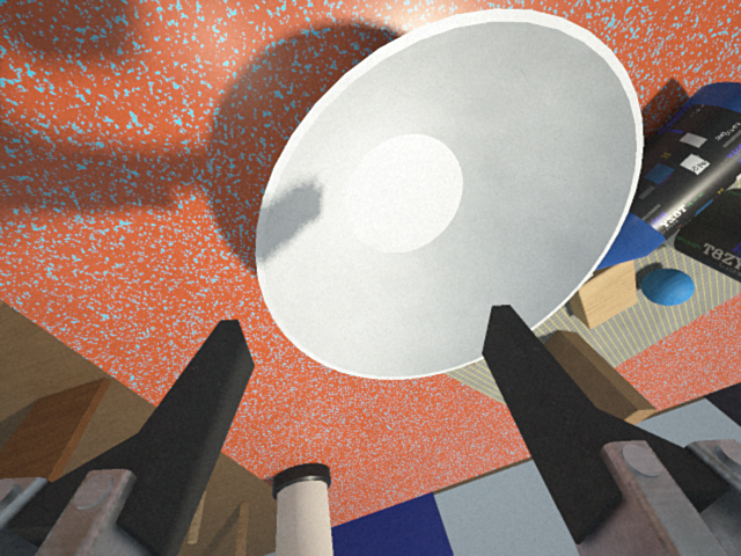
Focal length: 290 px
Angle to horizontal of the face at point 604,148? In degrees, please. 65
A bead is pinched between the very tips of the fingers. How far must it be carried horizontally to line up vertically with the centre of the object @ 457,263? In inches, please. 2.4
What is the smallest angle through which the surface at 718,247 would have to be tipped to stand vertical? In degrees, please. 0
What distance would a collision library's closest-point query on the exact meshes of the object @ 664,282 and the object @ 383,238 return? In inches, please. 9.1
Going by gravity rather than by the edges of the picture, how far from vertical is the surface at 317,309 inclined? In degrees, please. 29
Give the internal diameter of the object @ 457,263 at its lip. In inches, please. 7.3
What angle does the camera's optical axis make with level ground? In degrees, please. 51
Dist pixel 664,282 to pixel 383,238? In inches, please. 12.8
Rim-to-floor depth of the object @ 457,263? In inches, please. 3.2
